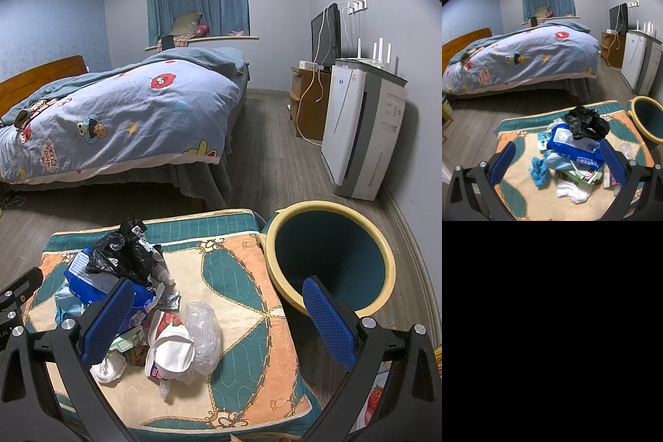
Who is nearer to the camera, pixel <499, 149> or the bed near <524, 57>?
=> Pixel <499, 149>.
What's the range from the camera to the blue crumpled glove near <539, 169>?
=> Looks like 23.1 cm.
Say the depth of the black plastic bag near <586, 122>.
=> I'd estimate 23.5 cm.
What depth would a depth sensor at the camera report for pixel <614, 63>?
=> Pixel <614, 63> sits about 118.2 cm away.
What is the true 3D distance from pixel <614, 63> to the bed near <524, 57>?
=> Straight line: 127.1 cm.
